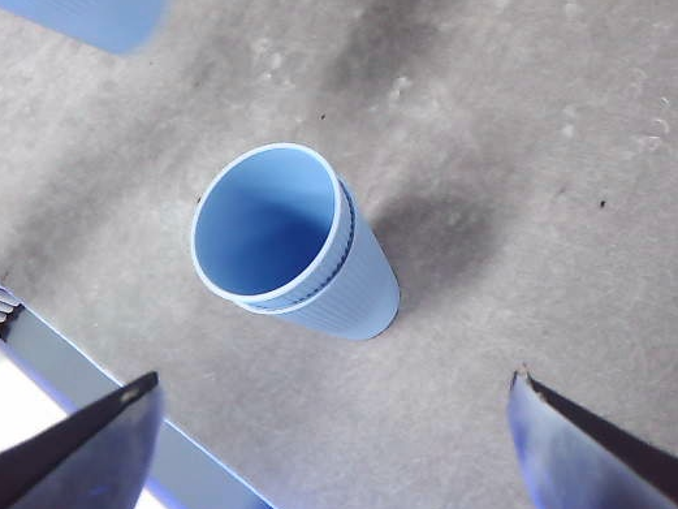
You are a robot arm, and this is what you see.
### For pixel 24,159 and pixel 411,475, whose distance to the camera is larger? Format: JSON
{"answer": "pixel 24,159"}

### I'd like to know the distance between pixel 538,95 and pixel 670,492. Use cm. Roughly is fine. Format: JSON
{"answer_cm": 35}

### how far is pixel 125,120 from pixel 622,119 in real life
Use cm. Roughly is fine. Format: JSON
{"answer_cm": 42}

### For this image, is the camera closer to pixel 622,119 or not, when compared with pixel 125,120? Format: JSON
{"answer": true}

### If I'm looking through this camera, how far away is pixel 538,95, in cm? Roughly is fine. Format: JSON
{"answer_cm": 39}

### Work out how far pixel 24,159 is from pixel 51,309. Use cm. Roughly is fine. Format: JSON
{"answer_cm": 19}

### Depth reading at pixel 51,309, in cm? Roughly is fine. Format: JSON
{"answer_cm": 50}

